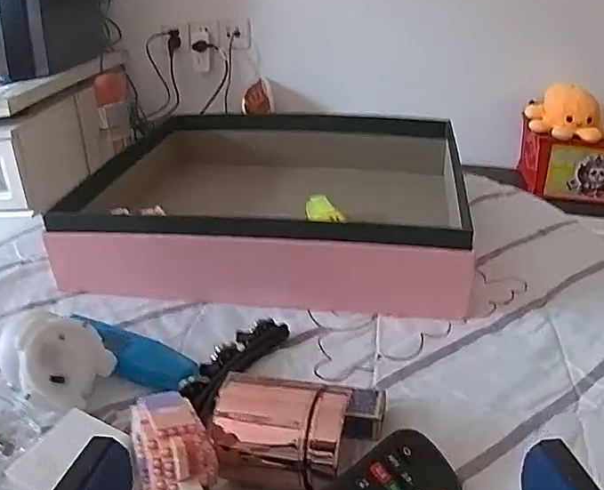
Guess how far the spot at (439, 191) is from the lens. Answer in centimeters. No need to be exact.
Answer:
about 48cm
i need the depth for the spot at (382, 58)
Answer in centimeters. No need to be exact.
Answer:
about 136cm
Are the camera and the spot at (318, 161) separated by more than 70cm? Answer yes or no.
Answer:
no
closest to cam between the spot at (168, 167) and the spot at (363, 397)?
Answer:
the spot at (363, 397)
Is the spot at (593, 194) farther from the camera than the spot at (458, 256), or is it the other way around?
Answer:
the spot at (593, 194)
